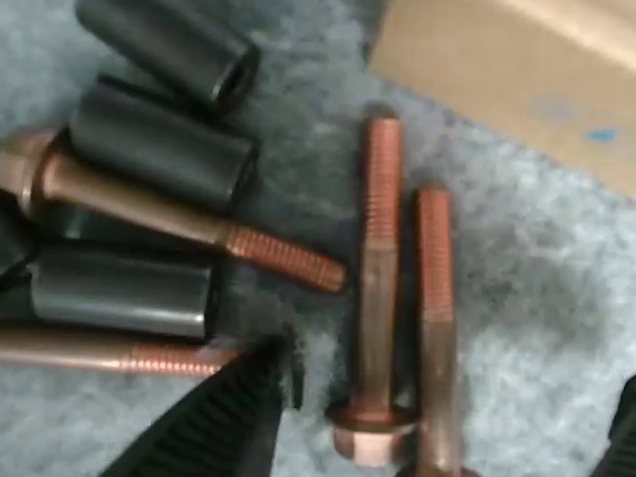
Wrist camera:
Tell me the distance from the viewpoint to point column 188, row 132.
[A] 46 mm
[B] 154 mm
[C] 69 mm
[D] 103 mm
Answer:
[D]
What's the z-distance of point column 195, row 347 from the camera?
[A] 13 mm
[B] 54 mm
[C] 26 mm
[D] 113 mm
Answer:
[D]
Taking depth into account, what's the distance between point column 88, row 64 and point column 160, row 330?
[A] 98 mm
[B] 61 mm
[C] 38 mm
Answer:
[B]
Checking: how far is point column 160, row 330 from my camera right now?
[A] 106 mm
[B] 219 mm
Answer:
[A]
